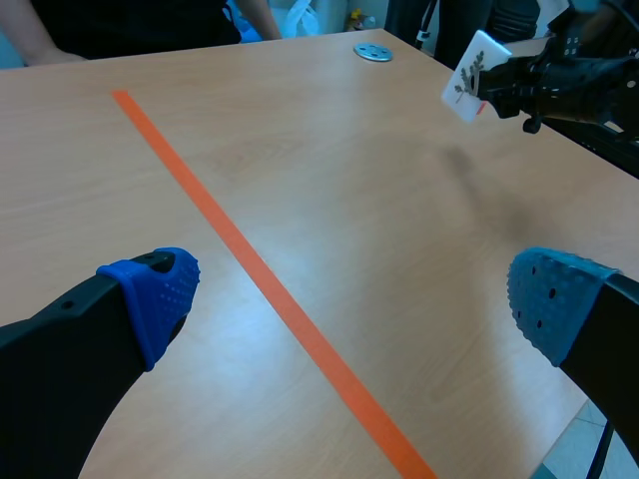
**Let me know the depth of the spot at pixel column 475, row 273.
A) 0.27 m
B) 0.39 m
C) 0.81 m
D) 0.56 m**
B

**What's the camera's distance to the spot at pixel column 473, row 210?
A) 0.46 m
B) 0.97 m
C) 0.10 m
D) 0.21 m**
A

**Determine whether the spot at pixel column 390, row 226 is positioned farther from the camera than the spot at pixel column 391, row 331.
A) Yes
B) No**
A

